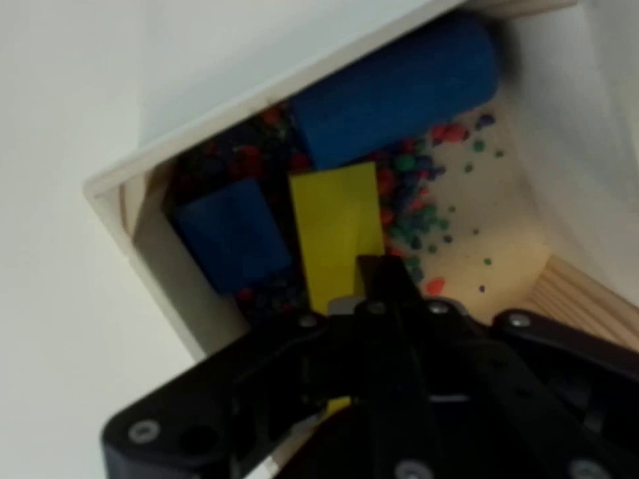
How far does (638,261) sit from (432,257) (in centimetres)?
6.9

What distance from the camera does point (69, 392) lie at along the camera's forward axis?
0.201 m

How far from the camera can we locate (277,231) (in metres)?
0.168

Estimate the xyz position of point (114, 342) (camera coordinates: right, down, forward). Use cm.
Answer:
(-8.5, 4.2, 19.6)

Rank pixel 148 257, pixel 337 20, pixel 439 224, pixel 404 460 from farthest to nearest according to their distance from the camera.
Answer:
pixel 439 224 > pixel 337 20 > pixel 148 257 > pixel 404 460

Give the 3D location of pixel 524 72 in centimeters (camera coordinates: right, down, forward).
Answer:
(6.2, -5.1, 15.4)

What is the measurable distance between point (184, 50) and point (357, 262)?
93 millimetres

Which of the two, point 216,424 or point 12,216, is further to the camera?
point 12,216

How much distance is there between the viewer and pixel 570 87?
0.444 ft

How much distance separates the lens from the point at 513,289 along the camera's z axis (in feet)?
0.662

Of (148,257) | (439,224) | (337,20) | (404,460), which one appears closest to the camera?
(404,460)

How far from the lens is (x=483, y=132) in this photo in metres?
0.182

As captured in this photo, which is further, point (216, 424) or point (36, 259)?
point (36, 259)

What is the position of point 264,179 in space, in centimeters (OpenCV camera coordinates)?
(-2.0, -2.2, 17.7)

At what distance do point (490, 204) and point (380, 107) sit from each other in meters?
0.070

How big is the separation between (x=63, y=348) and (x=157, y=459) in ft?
0.460

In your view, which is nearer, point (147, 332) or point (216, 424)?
point (216, 424)

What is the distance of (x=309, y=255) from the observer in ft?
0.557

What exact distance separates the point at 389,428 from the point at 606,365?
5.7 cm

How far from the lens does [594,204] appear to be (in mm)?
151

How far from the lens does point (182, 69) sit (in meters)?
0.166

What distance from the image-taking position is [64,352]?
19.5 cm

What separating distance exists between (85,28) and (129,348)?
12.2 cm
